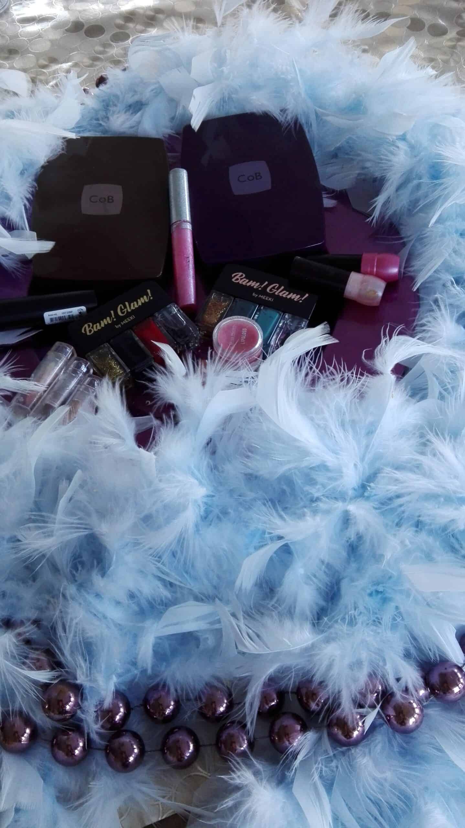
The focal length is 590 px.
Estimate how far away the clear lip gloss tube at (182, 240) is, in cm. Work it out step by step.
Edges: (177, 168), (186, 312)
Real span ≈ 10.7 cm
Span in pixels = sqrt((186 - 177)^2 + (312 - 168)^2) = 144 px
Depth = focal length * real span / span in pixels = 590 * 10.7 / 144 = 43.8 cm
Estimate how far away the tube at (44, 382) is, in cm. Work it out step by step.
Edges: (69, 344), (15, 415)
Real span ≈ 5.8 cm
Span in pixels = sqrt((69 - 15)^2 + (415 - 344)^2) = 89 px
Depth = focal length * real span / span in pixels = 590 * 5.8 / 89 = 38.4 cm
